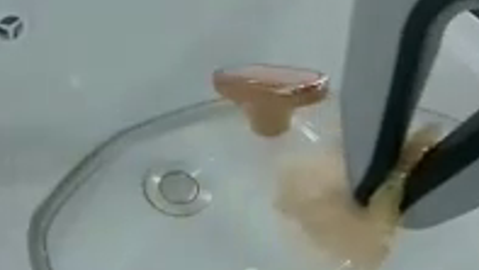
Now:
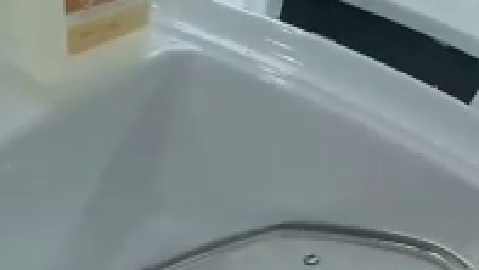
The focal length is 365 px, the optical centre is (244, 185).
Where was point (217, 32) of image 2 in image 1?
out of view
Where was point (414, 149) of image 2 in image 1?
[464, 61]
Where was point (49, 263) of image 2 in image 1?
[168, 62]
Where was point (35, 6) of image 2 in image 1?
out of view
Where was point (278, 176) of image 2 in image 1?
hidden
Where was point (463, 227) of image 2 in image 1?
out of view
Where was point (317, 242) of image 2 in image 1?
hidden
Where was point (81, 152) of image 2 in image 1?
out of view
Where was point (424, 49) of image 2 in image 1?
out of view
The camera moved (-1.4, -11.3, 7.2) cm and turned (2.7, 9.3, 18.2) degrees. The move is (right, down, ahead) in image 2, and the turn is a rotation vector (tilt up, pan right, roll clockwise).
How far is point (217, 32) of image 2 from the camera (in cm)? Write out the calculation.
Match in image 1: out of view, so can't triangulate
Estimated depth ≈ 27.9 cm
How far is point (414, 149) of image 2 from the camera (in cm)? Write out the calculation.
Match in image 1: (464, 61)
Lens distortion: too large to triangulate
Estimated depth ≈ 23.2 cm
